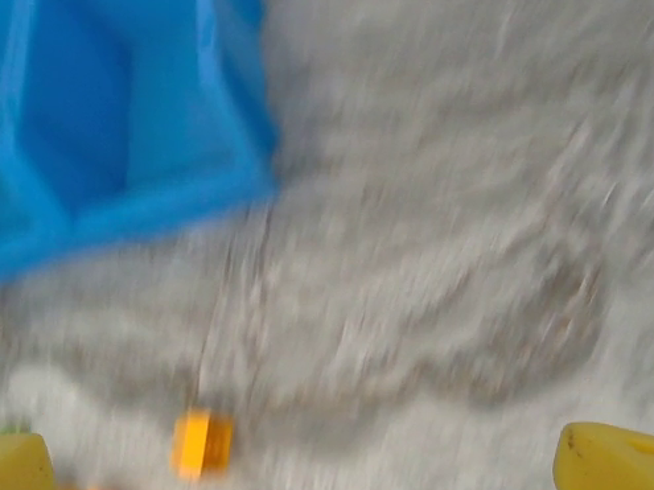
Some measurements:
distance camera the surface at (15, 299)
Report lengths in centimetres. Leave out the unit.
40.9

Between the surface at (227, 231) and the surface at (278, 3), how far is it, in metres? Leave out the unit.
0.221

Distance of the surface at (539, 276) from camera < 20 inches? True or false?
true

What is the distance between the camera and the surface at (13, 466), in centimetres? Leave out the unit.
7.9

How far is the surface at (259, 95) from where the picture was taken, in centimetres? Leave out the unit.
38.3

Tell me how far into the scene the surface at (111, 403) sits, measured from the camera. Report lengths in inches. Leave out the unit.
13.6

